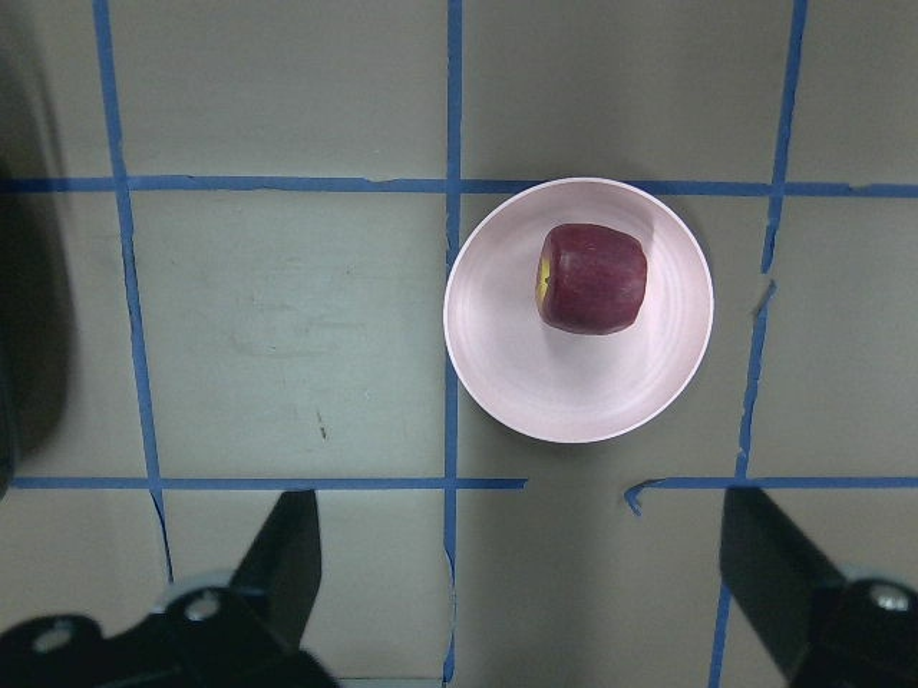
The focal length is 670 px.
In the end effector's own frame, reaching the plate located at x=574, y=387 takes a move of 6.2 centimetres right, 7.3 centimetres down and 36.2 centimetres forward.
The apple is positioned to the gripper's right.
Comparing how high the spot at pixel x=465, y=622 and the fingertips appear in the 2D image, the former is lower.
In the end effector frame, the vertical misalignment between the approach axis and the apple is 2.2 centimetres up.
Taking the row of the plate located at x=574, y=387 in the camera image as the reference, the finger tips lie below it.
